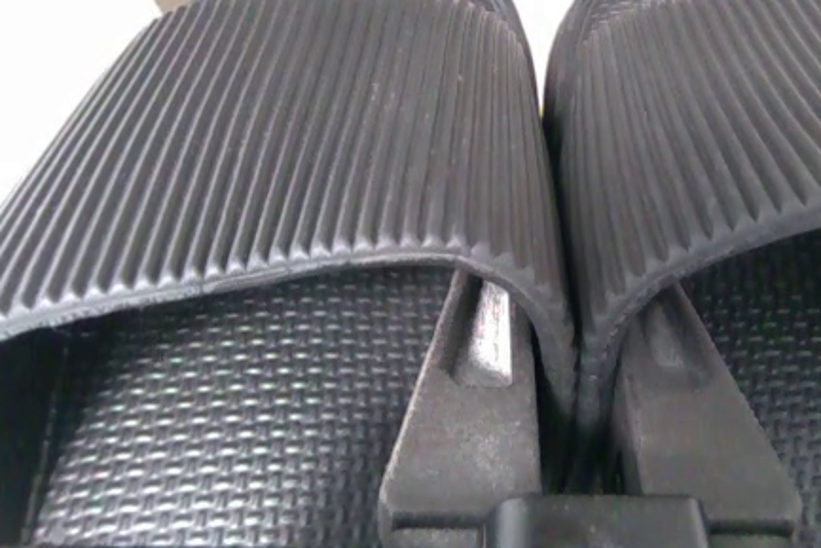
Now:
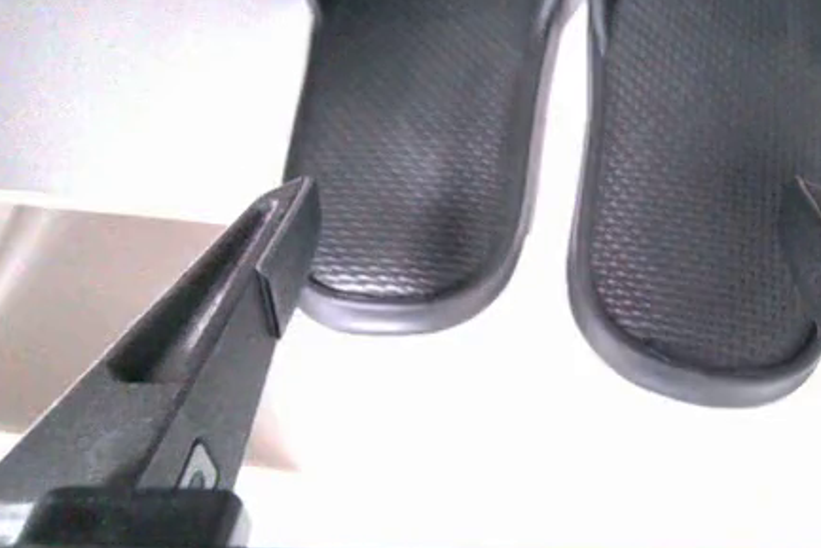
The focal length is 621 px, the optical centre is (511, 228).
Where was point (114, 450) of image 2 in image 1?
on the gripper
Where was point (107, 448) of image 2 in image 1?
on the gripper
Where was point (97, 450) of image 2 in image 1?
on the gripper
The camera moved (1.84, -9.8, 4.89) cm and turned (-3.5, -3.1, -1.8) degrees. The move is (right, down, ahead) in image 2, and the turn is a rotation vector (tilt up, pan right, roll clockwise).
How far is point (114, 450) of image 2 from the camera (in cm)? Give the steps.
In image 1: it moves with the camera, so can't triangulate
Depth ≈ 6.4 cm
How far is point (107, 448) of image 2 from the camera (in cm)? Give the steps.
In image 1: it moves with the camera, so can't triangulate
Depth ≈ 6.4 cm
